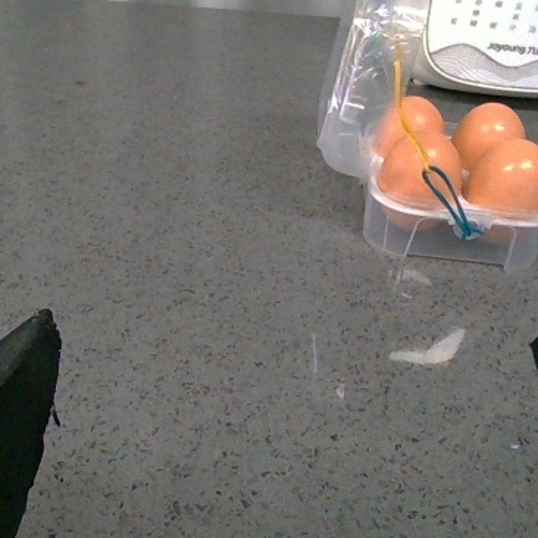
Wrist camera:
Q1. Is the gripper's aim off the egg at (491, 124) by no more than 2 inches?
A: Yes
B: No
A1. B: No

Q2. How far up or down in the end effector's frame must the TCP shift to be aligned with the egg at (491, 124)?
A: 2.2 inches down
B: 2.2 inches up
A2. A: 2.2 inches down

